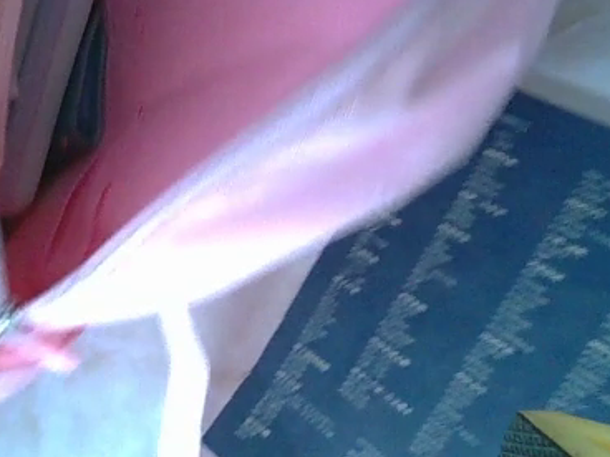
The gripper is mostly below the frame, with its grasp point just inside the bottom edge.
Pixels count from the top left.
is the gripper right of the dark blue book near <509, 308>
Format: JSON
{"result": false}
Quick check: fingertips to the dark blue book near <509, 308>, along the approach axis, how far (cm)? Format: JSON
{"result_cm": 11.6}
